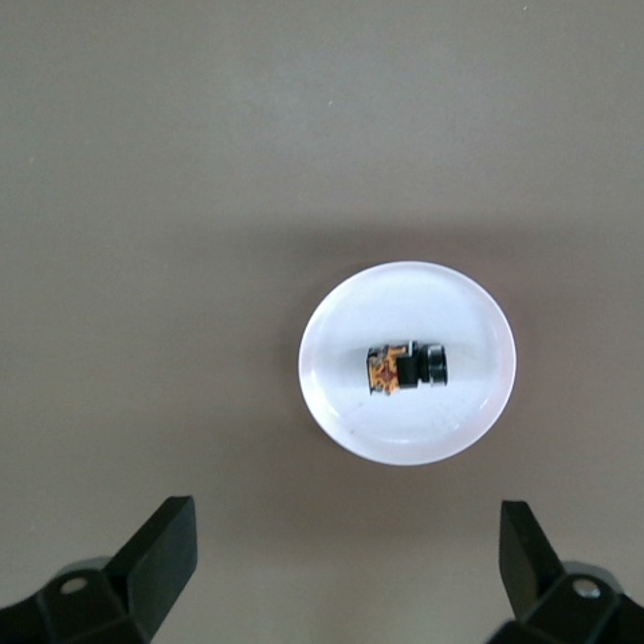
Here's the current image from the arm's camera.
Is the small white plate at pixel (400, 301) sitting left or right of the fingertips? Looks like right.
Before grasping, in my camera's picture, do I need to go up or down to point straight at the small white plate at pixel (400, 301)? Up.
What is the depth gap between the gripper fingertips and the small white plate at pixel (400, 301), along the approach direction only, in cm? Something like 28.5 cm.
